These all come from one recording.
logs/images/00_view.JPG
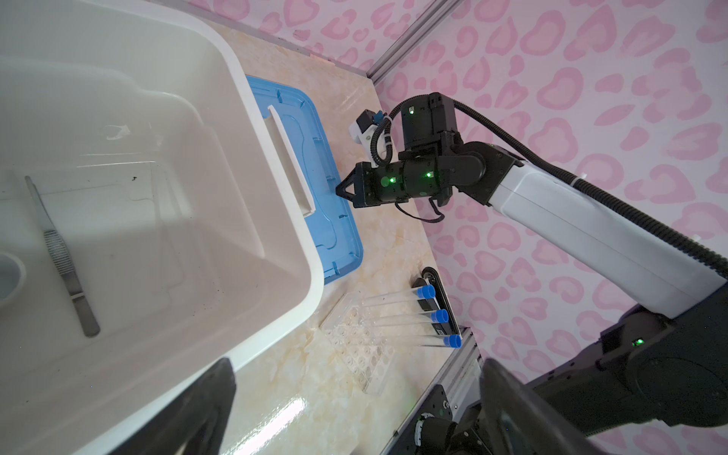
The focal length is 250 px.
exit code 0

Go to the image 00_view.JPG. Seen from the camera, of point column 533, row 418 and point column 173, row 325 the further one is point column 173, row 325.
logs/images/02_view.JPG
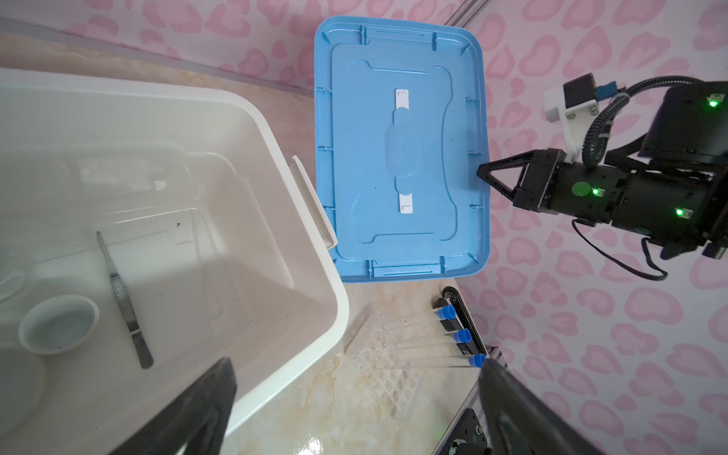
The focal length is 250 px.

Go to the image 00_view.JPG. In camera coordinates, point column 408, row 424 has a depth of 44.7 cm.
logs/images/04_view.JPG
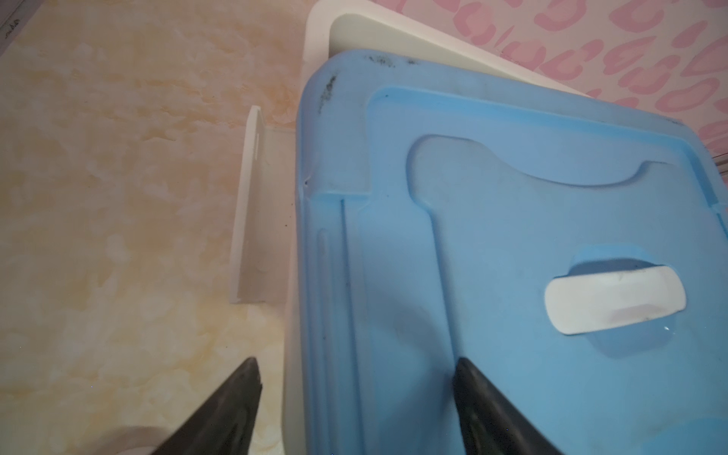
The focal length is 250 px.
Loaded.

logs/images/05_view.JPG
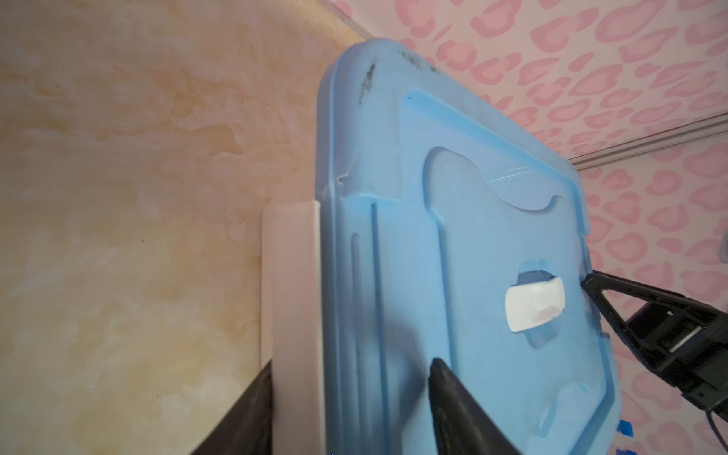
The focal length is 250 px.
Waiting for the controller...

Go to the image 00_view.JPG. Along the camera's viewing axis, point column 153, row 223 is 28.4 cm out.
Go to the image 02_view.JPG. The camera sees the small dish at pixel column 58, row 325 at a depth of 21.6 cm.
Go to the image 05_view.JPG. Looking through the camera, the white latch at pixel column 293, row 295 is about 7.8 cm away.
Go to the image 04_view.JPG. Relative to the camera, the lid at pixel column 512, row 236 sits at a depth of 12.3 cm.
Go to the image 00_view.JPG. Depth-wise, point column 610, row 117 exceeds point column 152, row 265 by 19.1 cm.
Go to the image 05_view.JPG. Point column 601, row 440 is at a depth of 21.5 cm.
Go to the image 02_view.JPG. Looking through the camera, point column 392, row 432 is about 40.4 cm away.
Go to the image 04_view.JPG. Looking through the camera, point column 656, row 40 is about 39.4 cm away.
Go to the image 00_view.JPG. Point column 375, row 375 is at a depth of 43.7 cm.
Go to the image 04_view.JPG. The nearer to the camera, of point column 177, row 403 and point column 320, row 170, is point column 320, row 170.
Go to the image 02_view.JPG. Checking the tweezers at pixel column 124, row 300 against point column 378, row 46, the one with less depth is the tweezers at pixel column 124, row 300.
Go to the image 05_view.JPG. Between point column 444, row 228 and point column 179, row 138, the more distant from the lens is point column 179, row 138.
